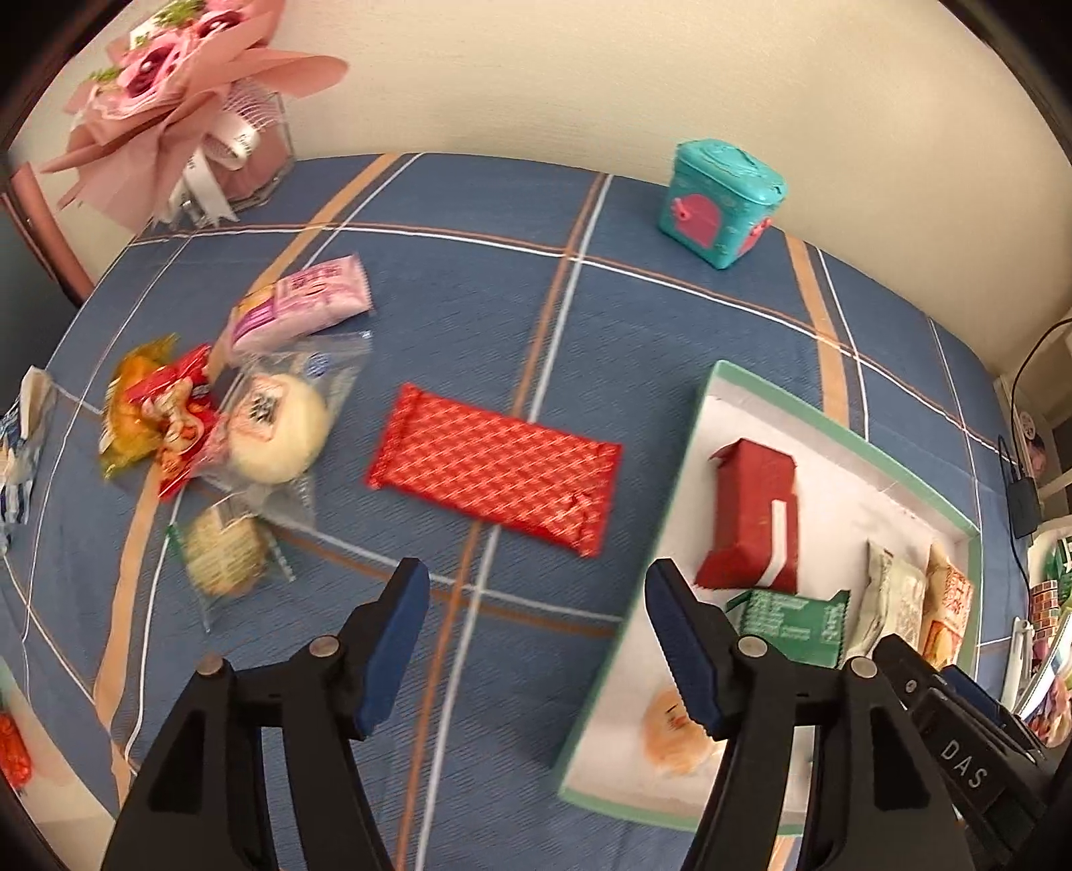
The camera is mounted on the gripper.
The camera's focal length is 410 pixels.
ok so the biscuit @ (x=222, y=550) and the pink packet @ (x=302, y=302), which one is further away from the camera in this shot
the pink packet
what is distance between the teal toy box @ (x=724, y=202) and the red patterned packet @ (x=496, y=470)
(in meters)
about 0.242 m
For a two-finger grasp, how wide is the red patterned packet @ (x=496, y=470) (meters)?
about 0.054 m
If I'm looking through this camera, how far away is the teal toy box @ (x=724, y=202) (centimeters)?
about 22.5 cm
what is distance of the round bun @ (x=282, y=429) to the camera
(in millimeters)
about 167 mm
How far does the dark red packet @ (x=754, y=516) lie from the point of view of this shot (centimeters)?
about 17.4 cm
